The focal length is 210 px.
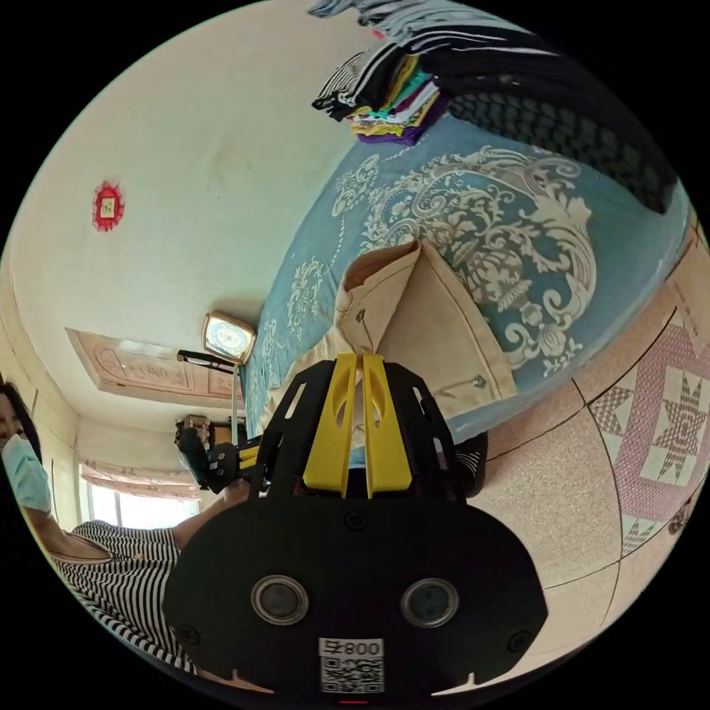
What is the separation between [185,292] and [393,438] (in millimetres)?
1362

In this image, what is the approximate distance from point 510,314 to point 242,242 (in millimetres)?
1110

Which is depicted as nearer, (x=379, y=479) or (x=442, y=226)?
(x=379, y=479)

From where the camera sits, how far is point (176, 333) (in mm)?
1103

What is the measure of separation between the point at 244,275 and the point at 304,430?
1.19 metres

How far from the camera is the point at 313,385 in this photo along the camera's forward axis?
9.5 centimetres

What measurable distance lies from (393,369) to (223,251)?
1136mm

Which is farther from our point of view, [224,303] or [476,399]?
[224,303]

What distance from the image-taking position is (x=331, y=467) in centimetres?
6.4

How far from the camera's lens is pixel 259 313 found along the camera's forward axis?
3.986 ft

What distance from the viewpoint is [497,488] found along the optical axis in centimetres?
57.8

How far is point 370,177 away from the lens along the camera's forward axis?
1.507 ft

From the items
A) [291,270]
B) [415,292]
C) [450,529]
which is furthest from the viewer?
[291,270]

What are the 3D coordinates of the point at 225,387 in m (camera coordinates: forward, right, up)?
(1.954, -1.402, -0.278)

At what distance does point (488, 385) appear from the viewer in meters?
0.20

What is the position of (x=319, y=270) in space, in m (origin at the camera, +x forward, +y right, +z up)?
(0.586, -0.112, 0.276)

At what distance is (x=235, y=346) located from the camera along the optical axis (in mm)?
1281

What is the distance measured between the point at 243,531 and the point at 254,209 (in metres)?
1.10

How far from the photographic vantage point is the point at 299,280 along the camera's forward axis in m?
0.72

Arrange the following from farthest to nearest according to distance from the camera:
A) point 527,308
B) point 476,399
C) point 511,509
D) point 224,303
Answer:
point 224,303, point 511,509, point 476,399, point 527,308

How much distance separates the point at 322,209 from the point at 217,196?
503 mm

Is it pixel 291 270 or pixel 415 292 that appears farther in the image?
pixel 291 270

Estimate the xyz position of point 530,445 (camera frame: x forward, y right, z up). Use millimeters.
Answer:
(523, 591, -285)
